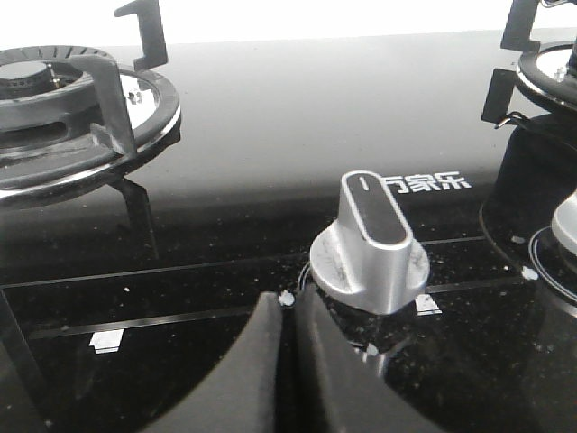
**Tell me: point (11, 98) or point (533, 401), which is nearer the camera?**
Point (533, 401)

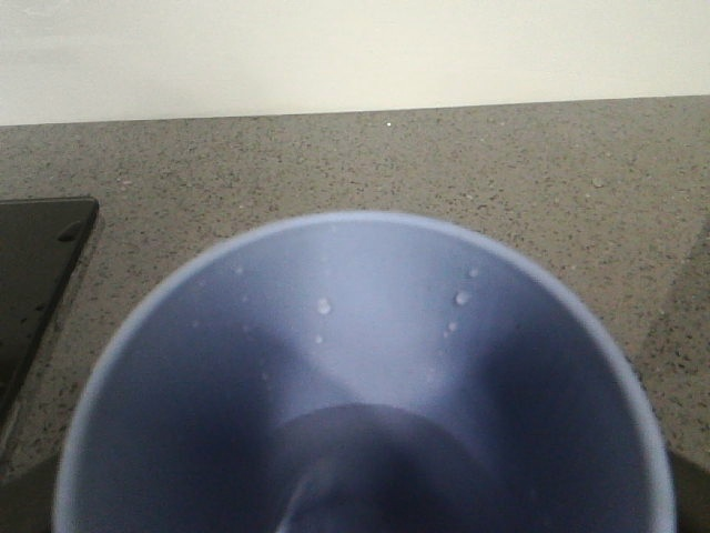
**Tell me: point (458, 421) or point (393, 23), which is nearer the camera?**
Point (458, 421)

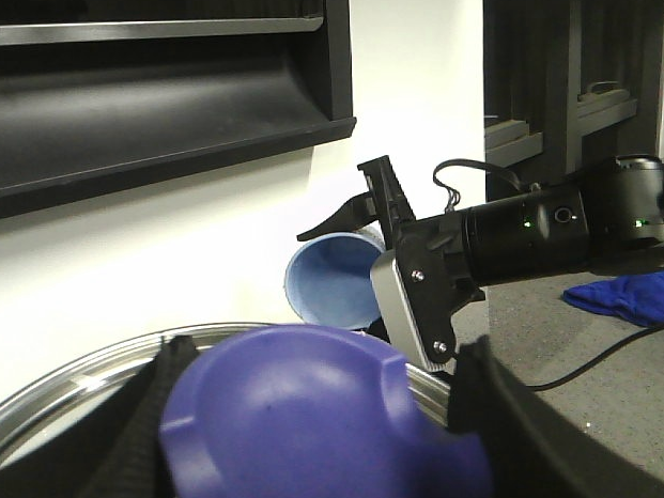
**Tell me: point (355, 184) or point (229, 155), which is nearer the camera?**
Point (229, 155)

